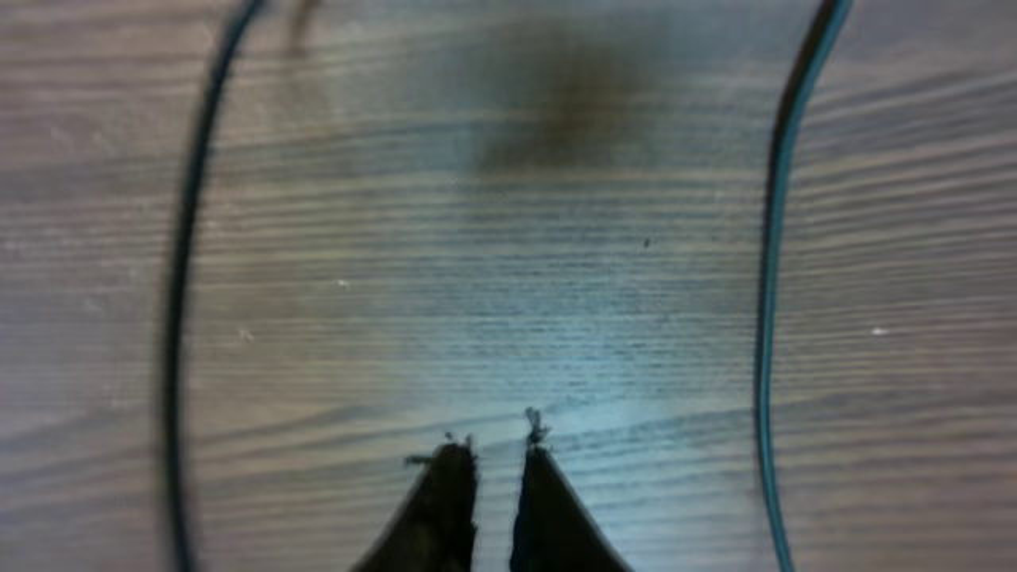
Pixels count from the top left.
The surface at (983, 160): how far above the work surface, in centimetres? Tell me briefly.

Relative to the work surface, the height of the surface at (983, 160) is 0.0 cm.

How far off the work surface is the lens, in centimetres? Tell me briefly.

The lens's height over the work surface is 13.8 cm.

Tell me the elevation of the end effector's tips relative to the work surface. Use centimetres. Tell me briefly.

The tool tip's height over the work surface is 6.7 cm.

